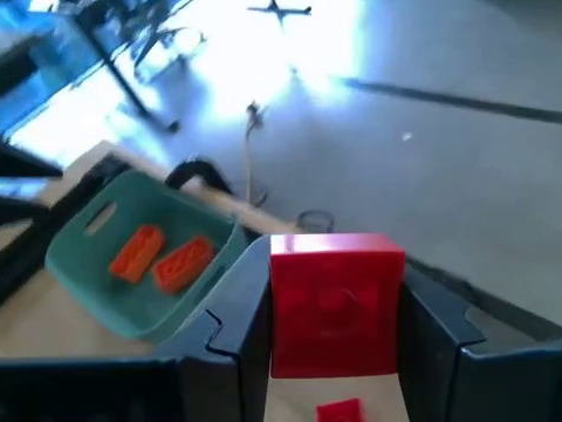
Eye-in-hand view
<question>What's the depth of the red block near [335, 301] in this frame? Measure in metres.</question>
<answer>Roughly 0.08 m</answer>
<question>How far is the spot at pixel [429, 219] from where the picture was taken? Measure in metres.</question>
<answer>Roughly 1.35 m</answer>
<question>Check: the spot at pixel [307, 165] nearer than 0.7 m to camera?</question>
<answer>No</answer>
<question>distance the spot at pixel [307, 165] and the spot at pixel [393, 297]
Measure in metres.</question>
<answer>Roughly 1.65 m</answer>
<question>Can you estimate how far the red block near [335, 301] is from the spot at pixel [429, 219]? Measure in metres.</question>
<answer>Roughly 1.37 m</answer>
<question>Measure how far the spot at pixel [241, 134] and the spot at pixel [472, 219] are from each other. Measure in metres.</question>
<answer>Roughly 1.19 m</answer>
<question>distance camera the spot at pixel [329, 184]
Measure in metres.</question>
<answer>Roughly 1.60 m</answer>
<question>I'm trying to figure out if the spot at pixel [418, 337] or the spot at pixel [472, 219] is closer to the camera. Which?</question>
<answer>The spot at pixel [418, 337]</answer>
